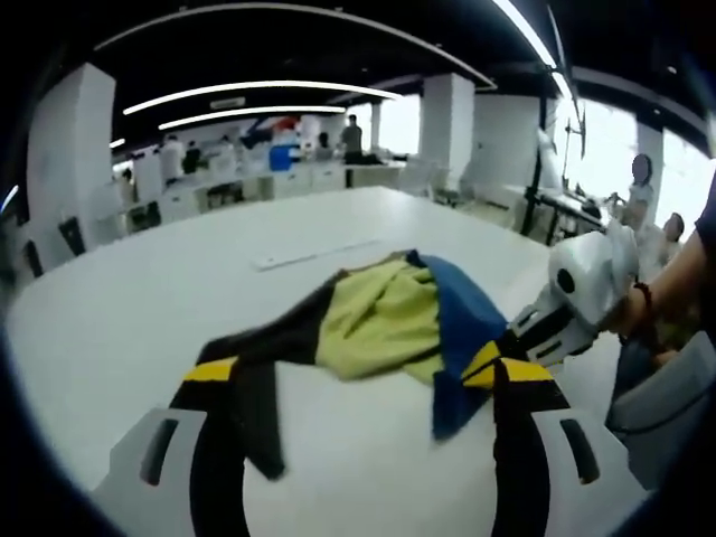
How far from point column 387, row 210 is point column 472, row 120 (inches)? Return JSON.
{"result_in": 177.9}
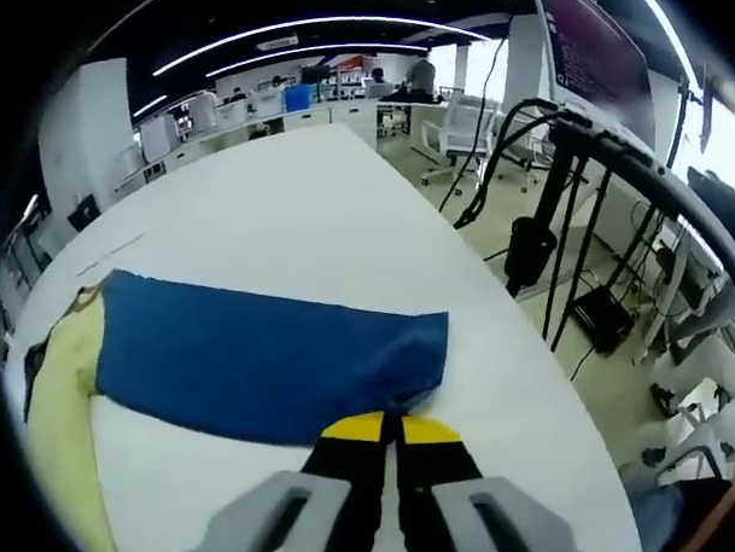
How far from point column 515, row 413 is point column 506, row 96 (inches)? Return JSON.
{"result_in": 178.4}
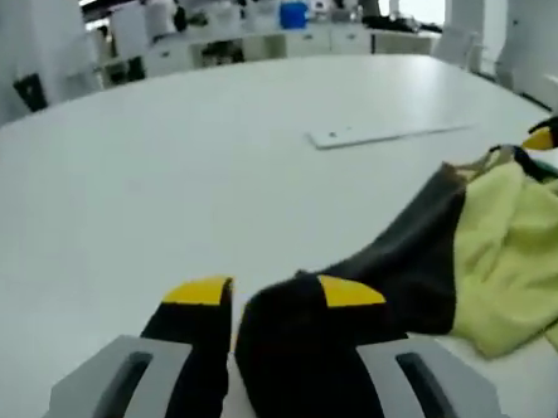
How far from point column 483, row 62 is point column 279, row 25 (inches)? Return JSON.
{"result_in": 113.2}
